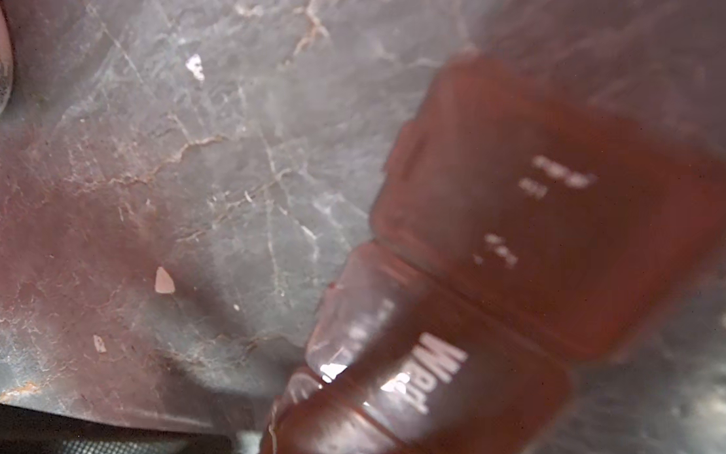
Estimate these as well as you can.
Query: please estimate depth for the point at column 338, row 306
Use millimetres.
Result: 80 mm
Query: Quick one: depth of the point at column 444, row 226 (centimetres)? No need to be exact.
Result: 7 cm
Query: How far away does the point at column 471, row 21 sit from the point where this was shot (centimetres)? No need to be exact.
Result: 9 cm
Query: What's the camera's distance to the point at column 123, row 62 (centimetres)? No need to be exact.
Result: 11 cm
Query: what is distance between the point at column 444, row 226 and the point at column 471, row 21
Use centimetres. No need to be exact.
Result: 4 cm
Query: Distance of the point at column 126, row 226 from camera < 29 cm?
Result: yes
